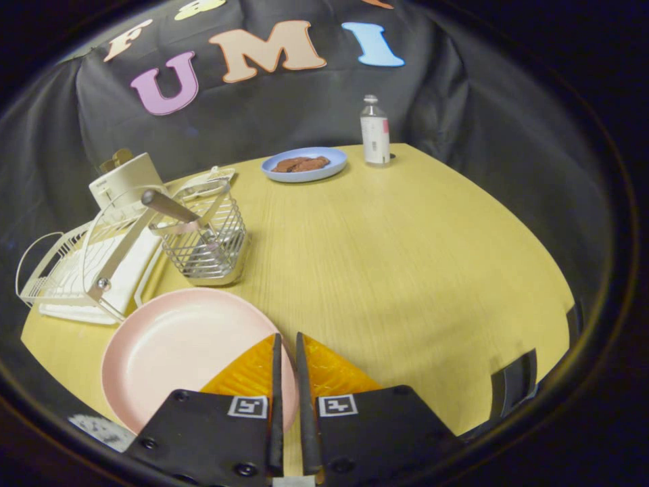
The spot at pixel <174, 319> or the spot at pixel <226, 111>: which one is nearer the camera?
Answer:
The spot at pixel <174, 319>.
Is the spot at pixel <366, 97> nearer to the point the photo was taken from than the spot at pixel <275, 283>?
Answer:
No.
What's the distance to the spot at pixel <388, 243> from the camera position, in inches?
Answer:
~11.0 inches.
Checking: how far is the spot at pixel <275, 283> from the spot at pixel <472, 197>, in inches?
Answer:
~16.4 inches.
